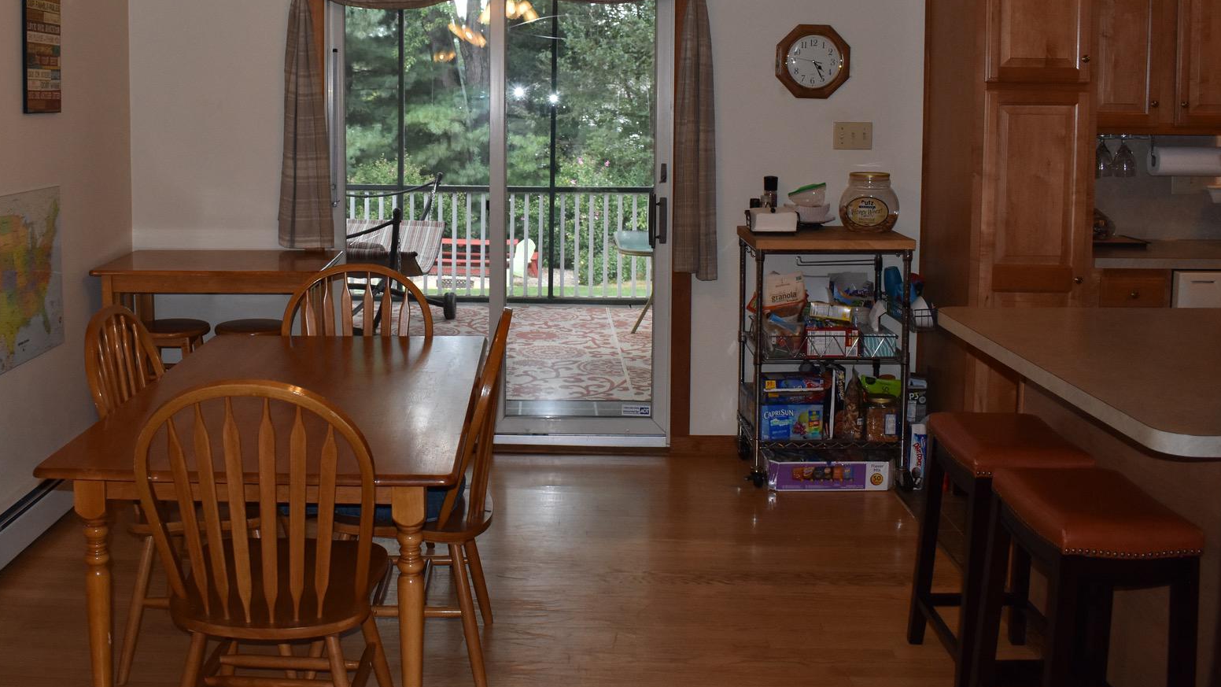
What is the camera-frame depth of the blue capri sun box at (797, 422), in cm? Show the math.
Edge pixels: (760, 422), (825, 421)
Actual span across the line of sight ≈ 26.2 cm
Span in the image = sqrt((825 - 760)^2 + (422 - 421)^2) = 65 px
Focal length ≈ 1210 px
Distance = focal length * actual span / span in the image = 1210 * 26.2 / 65 = 487.7 cm
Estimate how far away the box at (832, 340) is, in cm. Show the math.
Edge pixels: (804, 342), (859, 342)
Actual span across the line of sight ≈ 22.0 cm
Span in the image = 859 - 804 = 55 px
Distance = focal length * actual span / span in the image = 1210 * 22.0 / 55 = 484.0 cm
